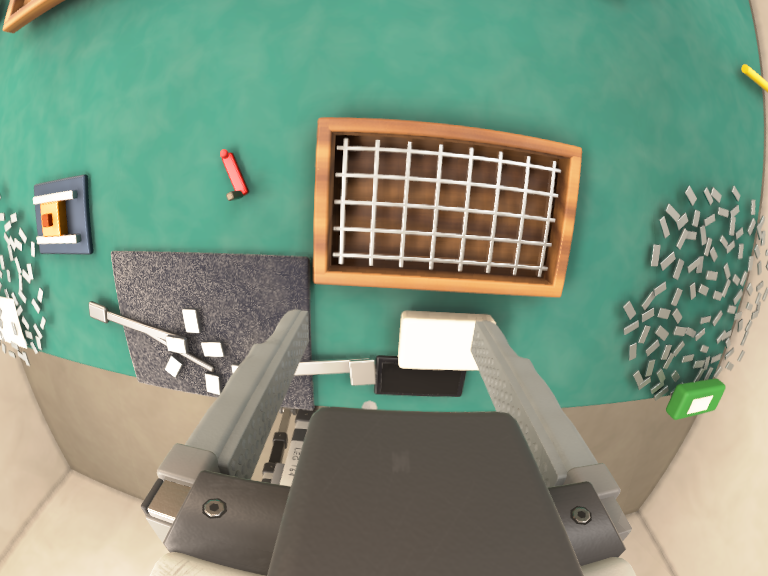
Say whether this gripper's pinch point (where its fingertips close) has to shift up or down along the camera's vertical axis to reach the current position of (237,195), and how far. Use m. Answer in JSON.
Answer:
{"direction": "up", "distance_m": 0.112}

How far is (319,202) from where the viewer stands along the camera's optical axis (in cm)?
30.9

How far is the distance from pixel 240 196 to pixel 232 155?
0.161 ft

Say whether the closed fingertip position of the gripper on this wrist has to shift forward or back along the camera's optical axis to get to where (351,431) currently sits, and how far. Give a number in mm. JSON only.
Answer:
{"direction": "back", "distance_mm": 124}

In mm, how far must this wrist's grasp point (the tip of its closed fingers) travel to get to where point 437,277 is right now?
176

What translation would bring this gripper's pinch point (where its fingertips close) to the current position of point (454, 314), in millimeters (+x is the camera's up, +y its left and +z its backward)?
(-7, -71, -194)

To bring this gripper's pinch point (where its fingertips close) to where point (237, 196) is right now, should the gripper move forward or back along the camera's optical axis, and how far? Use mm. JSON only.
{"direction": "forward", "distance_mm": 145}

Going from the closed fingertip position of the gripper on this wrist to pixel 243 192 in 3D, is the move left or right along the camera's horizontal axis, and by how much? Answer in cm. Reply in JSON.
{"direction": "left", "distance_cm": 15.0}

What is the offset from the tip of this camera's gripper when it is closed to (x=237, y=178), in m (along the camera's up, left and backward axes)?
(0.135, 0.156, -0.160)

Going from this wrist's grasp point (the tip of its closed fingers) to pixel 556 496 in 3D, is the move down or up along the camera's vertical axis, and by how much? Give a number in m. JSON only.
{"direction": "down", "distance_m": 0.020}

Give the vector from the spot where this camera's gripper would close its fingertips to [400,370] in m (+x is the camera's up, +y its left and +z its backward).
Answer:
(-0.075, -0.016, -0.228)

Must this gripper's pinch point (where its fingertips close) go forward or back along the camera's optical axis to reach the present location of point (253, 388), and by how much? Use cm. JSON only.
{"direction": "back", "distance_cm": 6.8}

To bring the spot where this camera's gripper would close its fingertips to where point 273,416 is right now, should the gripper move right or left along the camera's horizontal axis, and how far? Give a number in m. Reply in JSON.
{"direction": "left", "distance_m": 0.041}

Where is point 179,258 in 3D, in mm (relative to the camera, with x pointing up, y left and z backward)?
(34, 238, -355)

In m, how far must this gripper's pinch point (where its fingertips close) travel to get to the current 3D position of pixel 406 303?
0.21

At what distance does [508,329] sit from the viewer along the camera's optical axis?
15.29 inches

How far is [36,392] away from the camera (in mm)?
1371

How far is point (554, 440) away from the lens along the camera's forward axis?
0.08 metres
